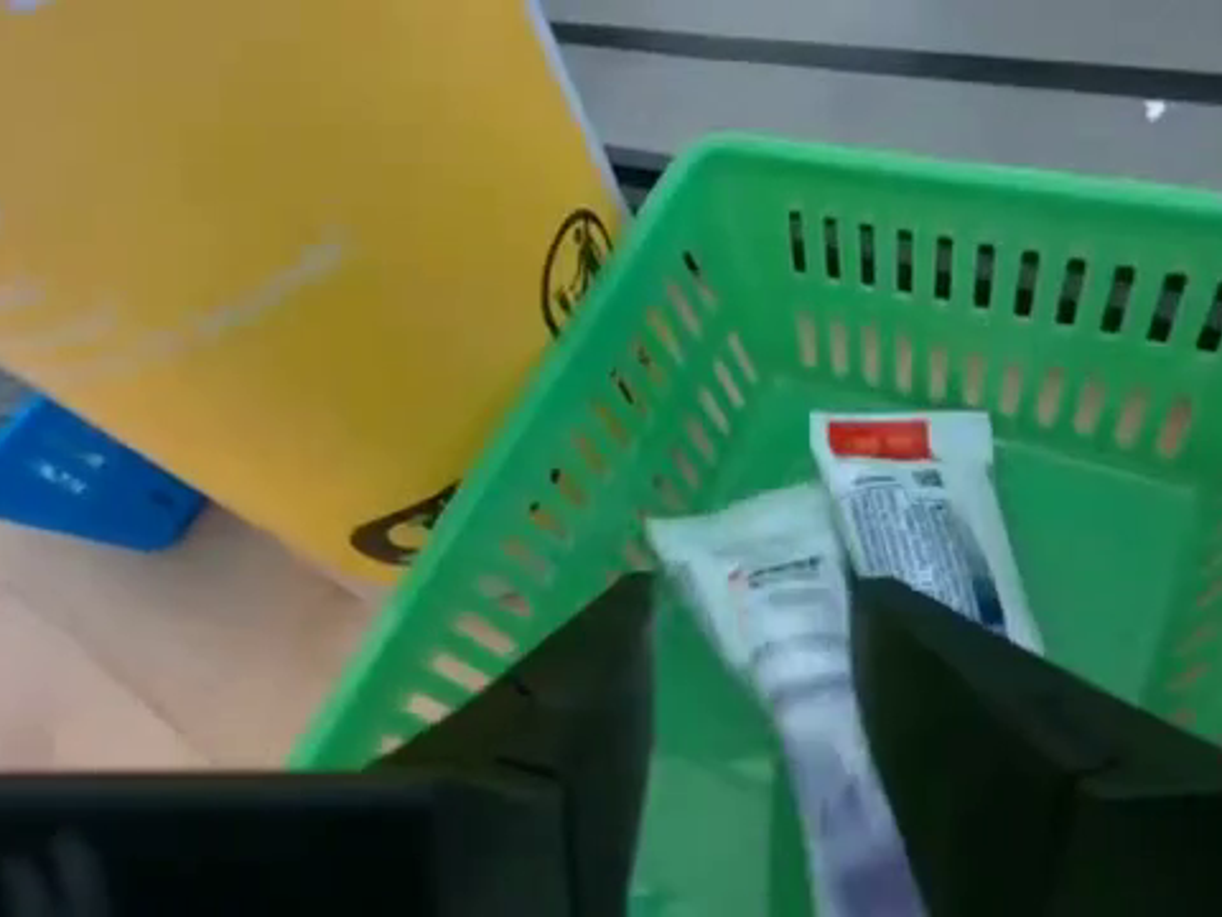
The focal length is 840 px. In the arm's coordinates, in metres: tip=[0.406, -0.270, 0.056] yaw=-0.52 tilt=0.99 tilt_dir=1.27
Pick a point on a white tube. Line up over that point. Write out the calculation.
White tube: pixel (782, 648)
Where the gripper would land: (781, 655)
Error right in the picture ~ 0.000 m
Error up in the picture ~ 0.001 m
Picture right, in the arm's axes = (cos(yaw), sin(yaw)) = (cos(-0.52), sin(-0.52)) = (0.868, -0.497)
Picture up, in the arm's axes = (-sin(yaw), cos(yaw)) = (0.497, 0.868)
Move = error right * picture right + error up * picture up = 0.000 * (0.868, -0.497) + 0.001 * (0.497, 0.868) = (0.000, 0.001) m
Goal = tip + move = (0.406, -0.270) + (0.000, 0.001) = (0.406, -0.269) m
Distance to move = sqrt(0.000**2 + 0.001**2) = 0.001 m
Lined up before the move (within 0.02 m)? 0.001 < 0.02, so yes
